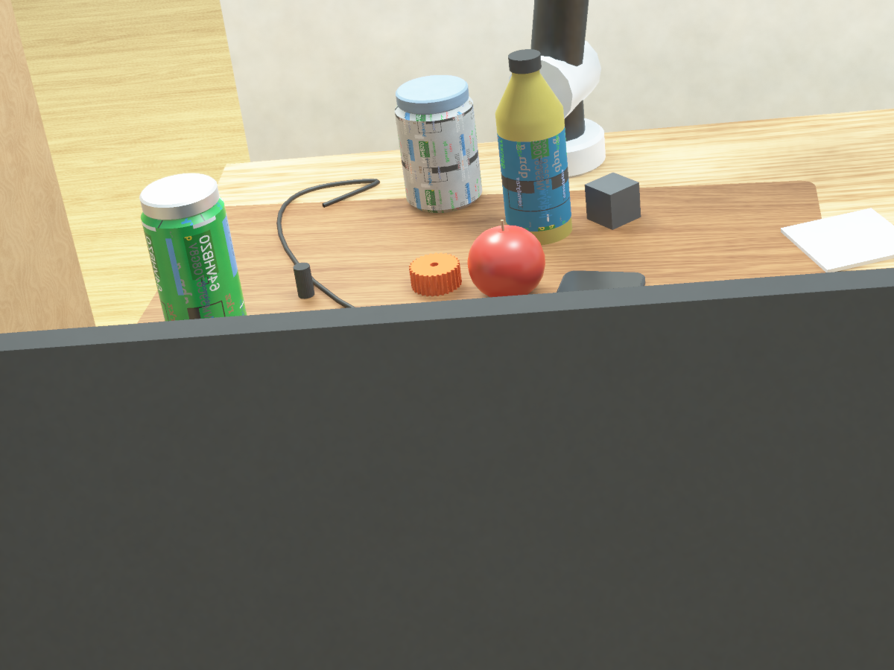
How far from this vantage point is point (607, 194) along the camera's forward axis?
4.686ft

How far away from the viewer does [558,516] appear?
845mm

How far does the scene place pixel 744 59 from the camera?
1.782 metres

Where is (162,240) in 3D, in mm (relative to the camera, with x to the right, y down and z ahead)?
(-241, -80, 1258)

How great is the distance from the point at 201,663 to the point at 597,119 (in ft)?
3.544

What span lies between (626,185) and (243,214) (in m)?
0.411

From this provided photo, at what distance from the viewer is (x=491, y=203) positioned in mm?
1527

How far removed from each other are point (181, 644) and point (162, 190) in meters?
0.485

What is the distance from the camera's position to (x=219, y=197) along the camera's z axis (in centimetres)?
128.7

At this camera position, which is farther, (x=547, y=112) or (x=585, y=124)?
(x=585, y=124)

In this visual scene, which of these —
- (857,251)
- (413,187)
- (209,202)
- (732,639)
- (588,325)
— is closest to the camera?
(588,325)

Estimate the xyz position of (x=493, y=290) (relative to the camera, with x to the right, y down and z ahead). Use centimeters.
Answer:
(4.1, -3.9, 131.8)

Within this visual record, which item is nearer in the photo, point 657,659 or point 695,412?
point 695,412

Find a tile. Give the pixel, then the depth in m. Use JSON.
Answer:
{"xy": [845, 240], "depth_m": 1.365}

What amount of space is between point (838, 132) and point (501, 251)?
1.601 ft

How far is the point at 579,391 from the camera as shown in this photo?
2.632 feet

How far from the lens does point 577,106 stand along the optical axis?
61.00 inches

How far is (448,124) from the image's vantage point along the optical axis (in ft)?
4.818
